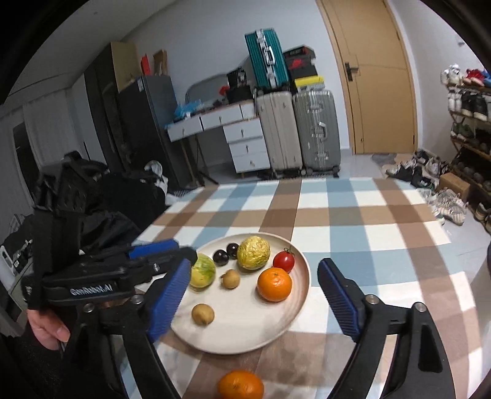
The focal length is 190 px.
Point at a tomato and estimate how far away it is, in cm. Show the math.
Location: (284, 259)
Opposite edges: (275, 255), (294, 262)
Apparent size = √((294 - 275)² + (262 - 255)²) = 20 px
Actual size ≈ 2.7 cm
Distance from the camera = focal length · actual size / apparent size = 190 · 2.7 / 20 = 25.6 cm
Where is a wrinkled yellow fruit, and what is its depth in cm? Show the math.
Location: (253, 251)
Opposite edges: (246, 268), (261, 237)
Apparent size = √((261 - 246)² + (268 - 237)²) = 34 px
Actual size ≈ 4.7 cm
Distance from the camera = focal length · actual size / apparent size = 190 · 4.7 / 34 = 26.3 cm
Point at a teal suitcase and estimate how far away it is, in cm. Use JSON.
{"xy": [268, 78], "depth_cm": 131.6}
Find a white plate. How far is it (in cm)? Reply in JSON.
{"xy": [246, 323], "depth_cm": 19.5}
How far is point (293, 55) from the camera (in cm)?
125.3
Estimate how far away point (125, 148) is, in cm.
204.8
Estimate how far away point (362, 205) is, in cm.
34.3
